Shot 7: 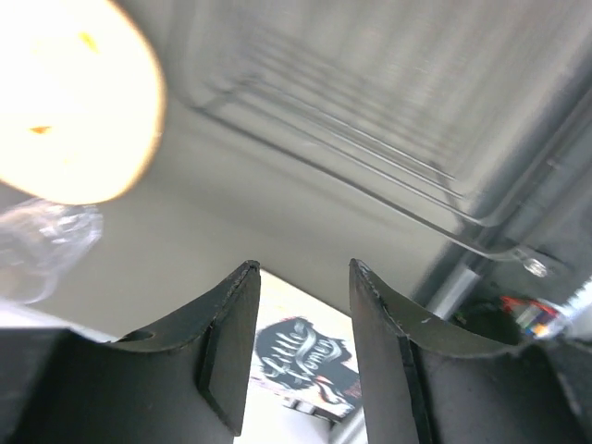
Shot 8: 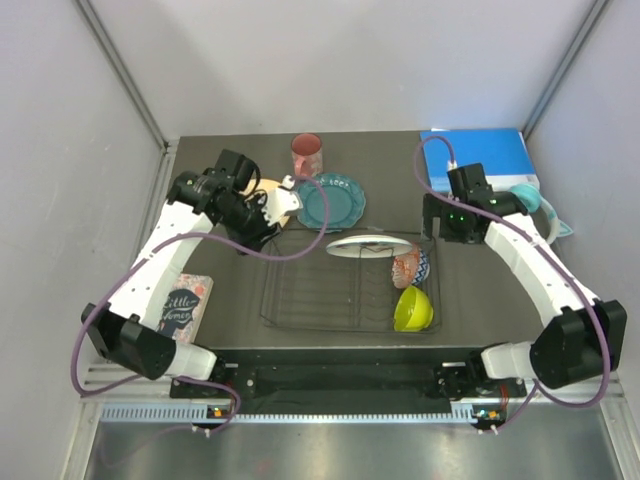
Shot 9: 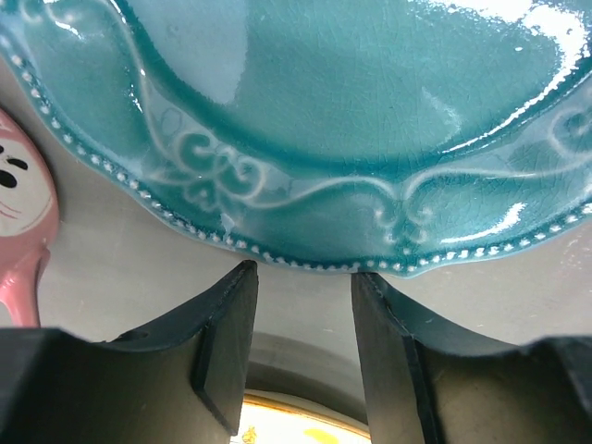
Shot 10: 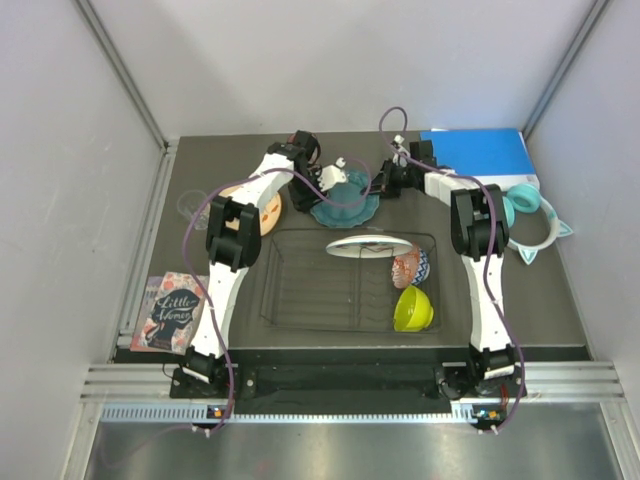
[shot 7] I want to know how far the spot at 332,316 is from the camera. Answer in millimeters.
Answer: 393 mm or so.
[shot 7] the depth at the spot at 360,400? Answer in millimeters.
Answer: Looks like 437 mm.
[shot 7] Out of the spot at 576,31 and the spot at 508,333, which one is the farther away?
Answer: My answer is the spot at 508,333.
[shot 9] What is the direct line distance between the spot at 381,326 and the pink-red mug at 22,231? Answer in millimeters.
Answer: Looks like 121 mm.
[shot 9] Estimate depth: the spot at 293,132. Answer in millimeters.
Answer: I'd estimate 116 mm.
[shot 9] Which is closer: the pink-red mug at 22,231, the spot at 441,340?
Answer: The spot at 441,340 is in front.
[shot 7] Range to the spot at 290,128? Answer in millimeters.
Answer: 324 mm.
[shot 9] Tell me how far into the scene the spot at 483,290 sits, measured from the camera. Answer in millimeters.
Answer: Somewhere near 148 mm.
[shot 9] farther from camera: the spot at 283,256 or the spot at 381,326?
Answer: Probably the spot at 283,256.
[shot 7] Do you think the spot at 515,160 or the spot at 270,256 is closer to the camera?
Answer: Closer: the spot at 515,160
